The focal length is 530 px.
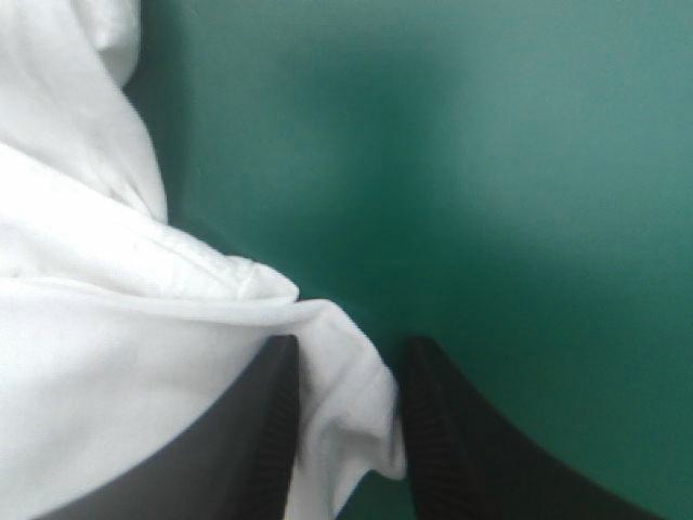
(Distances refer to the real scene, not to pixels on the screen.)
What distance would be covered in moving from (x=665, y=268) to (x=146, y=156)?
10.5 centimetres

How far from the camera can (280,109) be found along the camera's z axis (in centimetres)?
10.7

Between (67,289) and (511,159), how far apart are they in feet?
0.297

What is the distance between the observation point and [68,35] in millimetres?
90

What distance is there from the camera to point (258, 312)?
10.8 centimetres

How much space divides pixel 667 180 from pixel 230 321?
9.0 cm

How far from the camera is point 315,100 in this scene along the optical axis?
0.106 metres

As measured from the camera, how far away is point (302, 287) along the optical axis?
0.118 metres

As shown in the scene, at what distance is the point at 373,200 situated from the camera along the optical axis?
0.364 feet

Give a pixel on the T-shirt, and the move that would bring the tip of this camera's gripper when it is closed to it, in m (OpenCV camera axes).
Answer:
(120, 326), offset (-0.046, -0.014, -0.015)

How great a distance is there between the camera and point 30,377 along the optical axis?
0.109 m

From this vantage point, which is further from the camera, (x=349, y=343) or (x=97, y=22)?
(x=349, y=343)

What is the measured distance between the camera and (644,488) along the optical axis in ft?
0.416

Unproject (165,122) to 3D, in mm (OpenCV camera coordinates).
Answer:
(-37, -23, 110)

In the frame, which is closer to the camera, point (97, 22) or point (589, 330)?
point (97, 22)

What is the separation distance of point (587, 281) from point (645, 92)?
0.038 metres

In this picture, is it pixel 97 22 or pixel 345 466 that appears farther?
pixel 345 466

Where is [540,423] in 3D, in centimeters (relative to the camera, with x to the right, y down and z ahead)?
(4.5, 4.3, 12.4)
